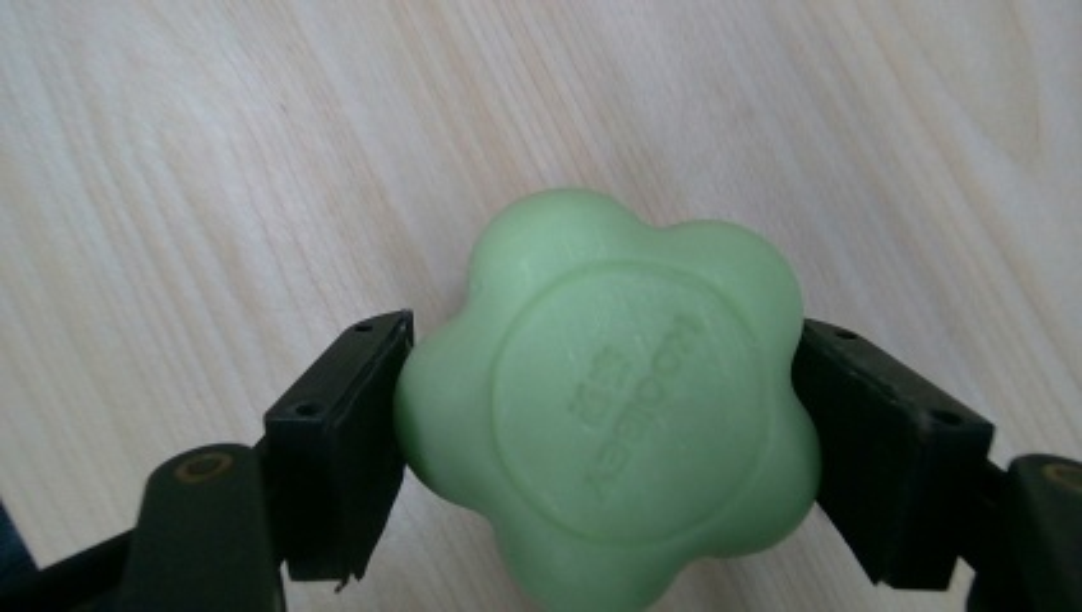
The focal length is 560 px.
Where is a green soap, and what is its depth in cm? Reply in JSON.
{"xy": [603, 422], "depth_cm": 7.1}
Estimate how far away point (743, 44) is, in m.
0.123
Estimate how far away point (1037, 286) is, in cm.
12.7
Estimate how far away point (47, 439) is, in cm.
12.3
